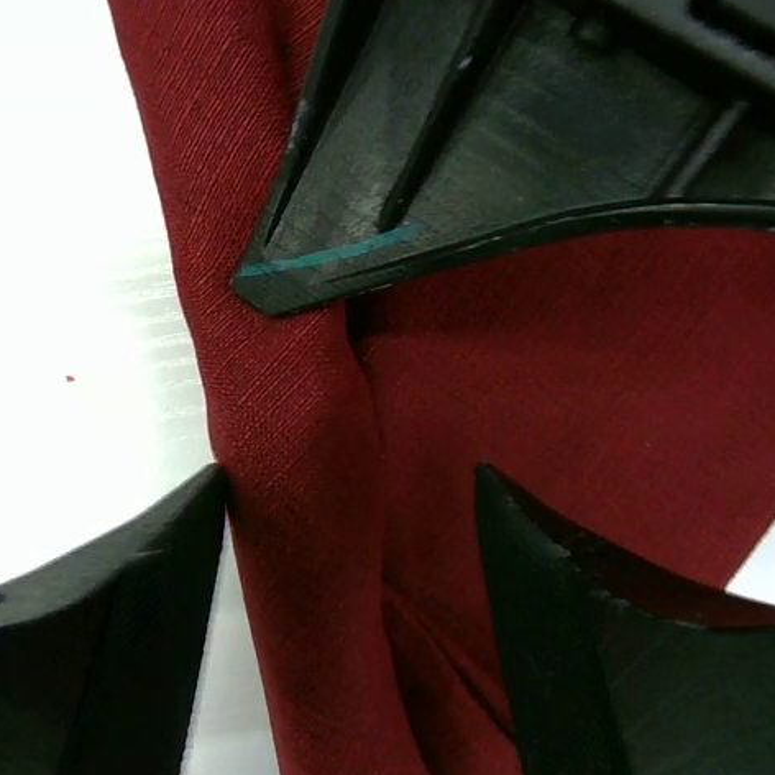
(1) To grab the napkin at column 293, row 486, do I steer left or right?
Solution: Left.
